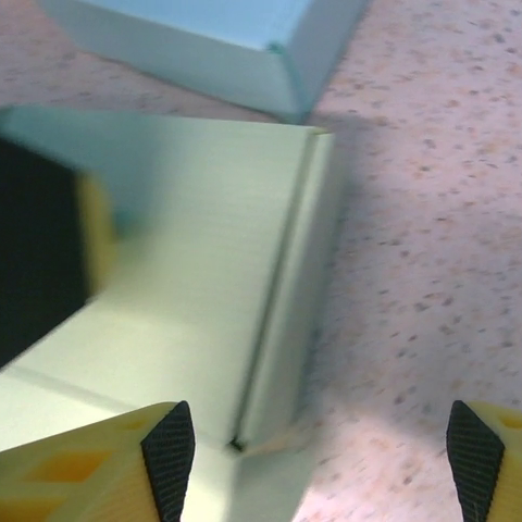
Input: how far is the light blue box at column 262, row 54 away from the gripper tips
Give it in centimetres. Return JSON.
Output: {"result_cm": 12.6}
